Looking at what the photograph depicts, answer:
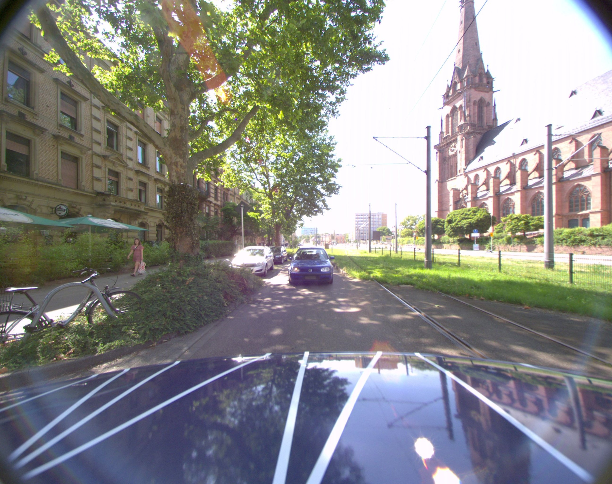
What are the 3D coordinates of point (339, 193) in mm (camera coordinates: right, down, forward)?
(3464, -5500, 23330)

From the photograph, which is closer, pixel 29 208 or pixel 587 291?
pixel 587 291

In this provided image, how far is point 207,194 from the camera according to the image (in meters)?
33.2

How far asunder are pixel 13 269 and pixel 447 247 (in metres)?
56.3

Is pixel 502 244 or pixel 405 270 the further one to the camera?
pixel 502 244

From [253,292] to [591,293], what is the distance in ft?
33.7

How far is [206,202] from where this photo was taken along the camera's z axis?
32226 millimetres

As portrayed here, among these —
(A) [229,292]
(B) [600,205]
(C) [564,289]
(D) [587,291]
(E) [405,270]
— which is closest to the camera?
(A) [229,292]

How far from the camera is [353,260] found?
1974 centimetres

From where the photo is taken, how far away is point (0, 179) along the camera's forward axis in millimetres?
10649

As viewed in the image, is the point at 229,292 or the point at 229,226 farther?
the point at 229,226

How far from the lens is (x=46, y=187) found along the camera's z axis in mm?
12370

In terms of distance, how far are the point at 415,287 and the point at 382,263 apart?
818 cm

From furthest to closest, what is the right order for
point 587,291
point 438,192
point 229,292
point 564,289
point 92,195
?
point 438,192
point 92,195
point 564,289
point 587,291
point 229,292

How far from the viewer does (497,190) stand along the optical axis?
154 feet

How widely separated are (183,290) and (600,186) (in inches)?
2155

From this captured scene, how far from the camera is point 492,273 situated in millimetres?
10231

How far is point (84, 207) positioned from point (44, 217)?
247 cm

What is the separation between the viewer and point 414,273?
9.77 m

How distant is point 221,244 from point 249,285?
16992 mm

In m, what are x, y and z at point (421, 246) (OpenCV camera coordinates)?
(30.41, 0.58, 57.07)

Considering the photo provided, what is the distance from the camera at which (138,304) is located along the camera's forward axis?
418 cm

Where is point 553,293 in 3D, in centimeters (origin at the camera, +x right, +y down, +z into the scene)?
(712, 142, 622)
